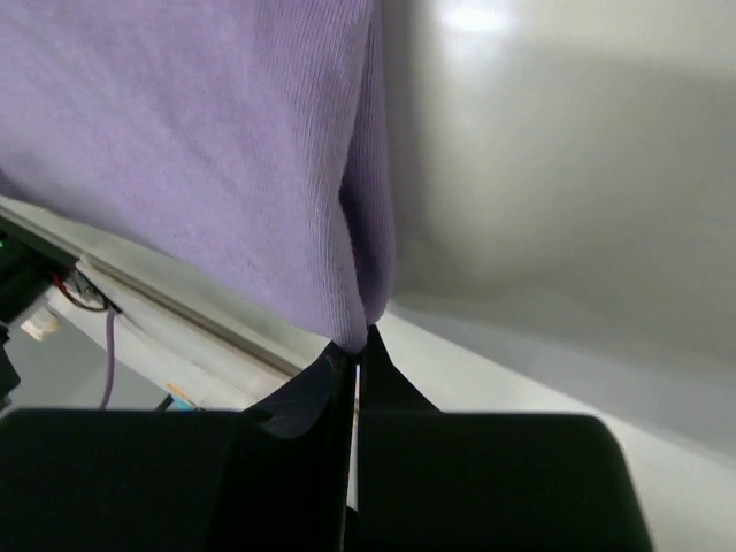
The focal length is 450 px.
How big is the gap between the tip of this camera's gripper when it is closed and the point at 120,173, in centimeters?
11.8

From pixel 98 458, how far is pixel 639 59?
0.077m

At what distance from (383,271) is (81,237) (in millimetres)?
291

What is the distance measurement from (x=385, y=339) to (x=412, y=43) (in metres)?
0.121

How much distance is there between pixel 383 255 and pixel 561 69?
0.064 meters

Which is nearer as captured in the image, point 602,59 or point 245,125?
point 602,59

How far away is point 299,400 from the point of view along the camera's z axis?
3.30 inches

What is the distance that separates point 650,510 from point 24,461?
8.16 inches

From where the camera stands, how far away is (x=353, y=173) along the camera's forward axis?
0.103 meters

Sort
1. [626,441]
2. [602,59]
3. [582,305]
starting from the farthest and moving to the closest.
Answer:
[626,441]
[582,305]
[602,59]

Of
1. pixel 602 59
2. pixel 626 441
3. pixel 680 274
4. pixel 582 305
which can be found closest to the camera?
pixel 602 59

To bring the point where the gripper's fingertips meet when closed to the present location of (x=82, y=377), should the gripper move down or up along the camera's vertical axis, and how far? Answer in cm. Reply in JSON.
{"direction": "down", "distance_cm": 47.0}

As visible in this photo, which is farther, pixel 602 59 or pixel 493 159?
pixel 493 159

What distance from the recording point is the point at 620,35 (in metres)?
0.061

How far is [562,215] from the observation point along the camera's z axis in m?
0.089

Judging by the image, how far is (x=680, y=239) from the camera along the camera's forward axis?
0.080m

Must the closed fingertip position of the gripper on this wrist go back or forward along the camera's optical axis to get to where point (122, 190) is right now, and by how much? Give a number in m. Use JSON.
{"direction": "forward", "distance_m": 0.041}

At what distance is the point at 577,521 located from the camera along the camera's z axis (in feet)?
0.096

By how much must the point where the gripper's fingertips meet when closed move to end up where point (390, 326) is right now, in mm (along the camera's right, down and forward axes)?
(10, 1, 18)

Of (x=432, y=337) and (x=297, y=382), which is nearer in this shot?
(x=297, y=382)

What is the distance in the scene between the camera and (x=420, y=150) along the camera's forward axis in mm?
95

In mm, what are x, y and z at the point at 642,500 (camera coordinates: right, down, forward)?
(101, 87, 170)

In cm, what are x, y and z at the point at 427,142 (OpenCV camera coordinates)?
(1.0, -2.7, 9.3)

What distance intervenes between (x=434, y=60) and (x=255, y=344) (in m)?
0.240

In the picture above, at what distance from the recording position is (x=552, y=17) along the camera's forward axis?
0.064m

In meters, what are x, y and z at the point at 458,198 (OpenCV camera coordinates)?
(0.018, -0.016, 0.100)

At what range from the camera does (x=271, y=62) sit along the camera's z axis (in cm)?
8.9
